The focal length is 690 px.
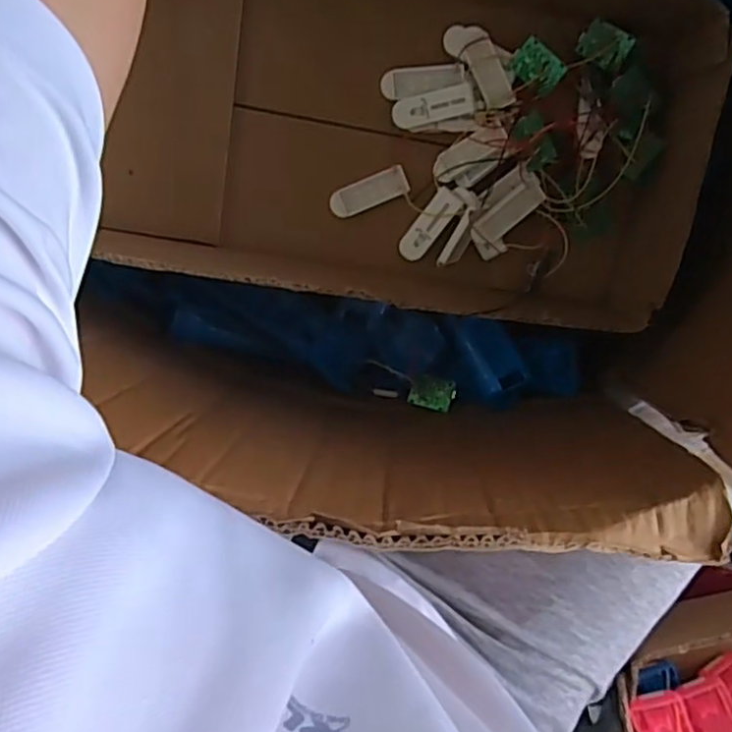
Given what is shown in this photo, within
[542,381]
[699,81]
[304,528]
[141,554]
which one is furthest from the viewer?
[542,381]

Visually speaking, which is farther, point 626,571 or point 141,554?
point 626,571

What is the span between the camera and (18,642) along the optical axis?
4.11 inches

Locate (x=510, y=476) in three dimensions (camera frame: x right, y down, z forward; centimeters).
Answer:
(8.0, 6.1, 37.8)

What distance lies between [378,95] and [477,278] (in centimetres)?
15.1

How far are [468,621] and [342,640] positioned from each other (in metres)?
0.246

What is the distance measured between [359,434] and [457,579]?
128mm

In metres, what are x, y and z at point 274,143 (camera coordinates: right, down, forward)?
(-0.065, -0.160, 0.496)

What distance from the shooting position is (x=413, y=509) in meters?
0.341

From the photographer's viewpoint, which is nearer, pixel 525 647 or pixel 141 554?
pixel 141 554

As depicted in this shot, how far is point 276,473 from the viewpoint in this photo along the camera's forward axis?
37.2cm

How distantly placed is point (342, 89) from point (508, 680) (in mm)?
425

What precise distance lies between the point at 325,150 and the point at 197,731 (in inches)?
17.10

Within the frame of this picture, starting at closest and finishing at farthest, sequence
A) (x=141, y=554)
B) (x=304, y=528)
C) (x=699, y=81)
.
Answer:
1. (x=141, y=554)
2. (x=304, y=528)
3. (x=699, y=81)

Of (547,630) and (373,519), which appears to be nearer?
(373,519)

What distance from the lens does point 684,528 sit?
31.2cm

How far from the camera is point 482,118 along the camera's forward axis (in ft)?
1.611

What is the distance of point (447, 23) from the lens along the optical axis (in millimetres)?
482

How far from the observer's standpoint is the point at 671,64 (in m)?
0.461

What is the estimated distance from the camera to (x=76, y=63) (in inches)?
6.98

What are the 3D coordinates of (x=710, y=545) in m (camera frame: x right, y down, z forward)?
(0.158, 0.082, 0.310)

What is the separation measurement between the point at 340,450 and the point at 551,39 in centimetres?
32.5

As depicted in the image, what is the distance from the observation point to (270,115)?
491 millimetres
